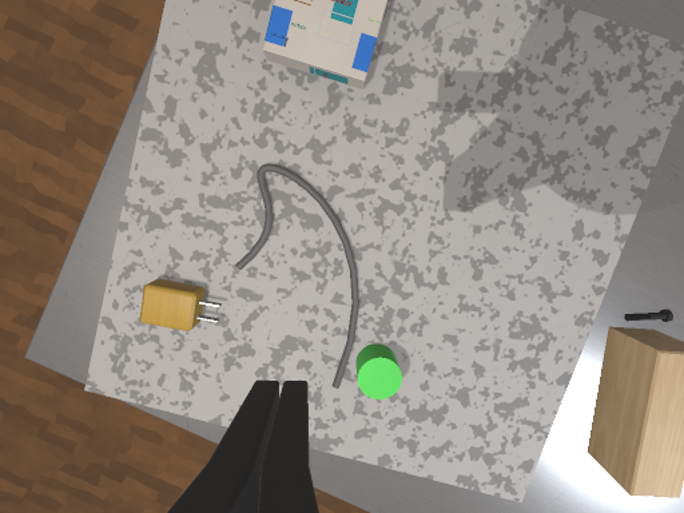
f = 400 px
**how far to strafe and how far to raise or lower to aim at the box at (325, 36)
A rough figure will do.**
You'd go 1 centimeter to the right and 16 centimeters up.

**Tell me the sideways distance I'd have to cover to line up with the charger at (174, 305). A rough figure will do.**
Estimate: 11 centimeters to the left.

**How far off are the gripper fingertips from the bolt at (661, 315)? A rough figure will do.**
I'd put it at 36 centimeters.

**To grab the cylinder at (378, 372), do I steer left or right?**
I'm going with right.

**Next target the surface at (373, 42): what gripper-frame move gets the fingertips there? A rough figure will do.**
Estimate: 4 centimeters to the right, 16 centimeters up and 21 centimeters forward.

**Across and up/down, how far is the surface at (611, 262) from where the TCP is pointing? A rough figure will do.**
Move 24 centimeters to the right and 0 centimeters up to align with the surface at (611, 262).

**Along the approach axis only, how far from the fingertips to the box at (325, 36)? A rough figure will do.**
Roughly 21 centimeters.

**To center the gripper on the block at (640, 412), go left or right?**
Right, no doubt.

